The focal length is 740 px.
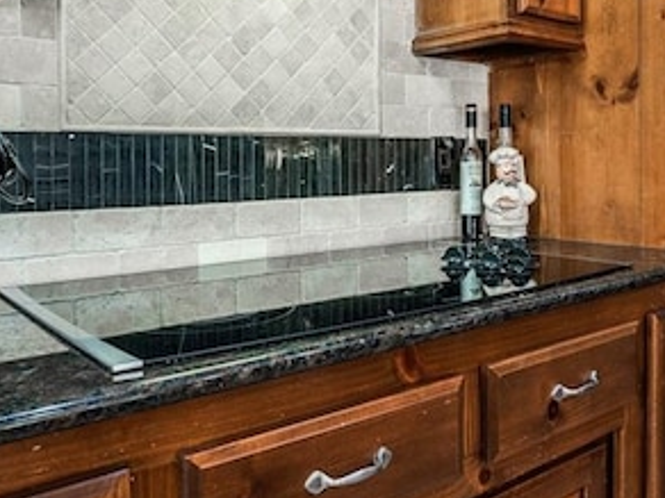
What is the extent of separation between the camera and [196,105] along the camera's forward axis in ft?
4.91

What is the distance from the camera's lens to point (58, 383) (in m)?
0.76

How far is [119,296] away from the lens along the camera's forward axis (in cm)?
121

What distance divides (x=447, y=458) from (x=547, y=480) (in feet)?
0.92

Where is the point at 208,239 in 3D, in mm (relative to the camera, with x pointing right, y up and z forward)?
(-248, 23, 1530)

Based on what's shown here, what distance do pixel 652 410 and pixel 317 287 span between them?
699 millimetres

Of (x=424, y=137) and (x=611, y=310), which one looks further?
(x=424, y=137)

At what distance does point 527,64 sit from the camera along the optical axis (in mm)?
1903

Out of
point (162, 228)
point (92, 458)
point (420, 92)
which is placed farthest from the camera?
point (420, 92)

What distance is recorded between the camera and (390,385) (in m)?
0.97

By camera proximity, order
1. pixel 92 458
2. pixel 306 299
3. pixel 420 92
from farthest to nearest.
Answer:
pixel 420 92, pixel 306 299, pixel 92 458

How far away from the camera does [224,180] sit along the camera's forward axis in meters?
1.55

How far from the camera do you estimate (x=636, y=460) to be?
4.60 feet

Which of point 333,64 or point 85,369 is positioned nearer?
point 85,369

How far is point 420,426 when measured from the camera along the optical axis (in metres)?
1.00

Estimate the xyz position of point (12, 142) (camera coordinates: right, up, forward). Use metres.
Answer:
(-0.54, 0.19, 1.29)

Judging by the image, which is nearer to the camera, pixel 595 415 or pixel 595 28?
pixel 595 415

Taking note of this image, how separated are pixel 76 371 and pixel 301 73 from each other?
1.02 m

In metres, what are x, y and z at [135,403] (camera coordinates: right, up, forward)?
(-0.19, -0.14, 0.74)

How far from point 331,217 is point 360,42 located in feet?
1.41

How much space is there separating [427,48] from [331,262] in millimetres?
638

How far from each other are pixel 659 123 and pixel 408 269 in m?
0.70

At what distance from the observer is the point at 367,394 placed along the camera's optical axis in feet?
3.12
